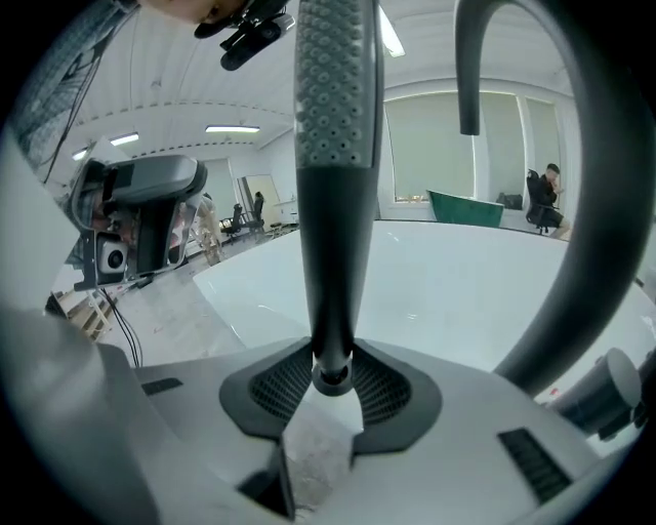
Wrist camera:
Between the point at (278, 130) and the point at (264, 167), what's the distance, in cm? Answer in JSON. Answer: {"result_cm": 125.8}
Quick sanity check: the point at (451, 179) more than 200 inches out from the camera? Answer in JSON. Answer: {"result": false}
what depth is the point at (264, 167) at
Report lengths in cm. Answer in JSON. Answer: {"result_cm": 430.9}
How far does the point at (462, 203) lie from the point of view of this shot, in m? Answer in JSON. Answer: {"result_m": 1.803}
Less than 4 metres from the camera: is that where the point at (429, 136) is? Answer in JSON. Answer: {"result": true}
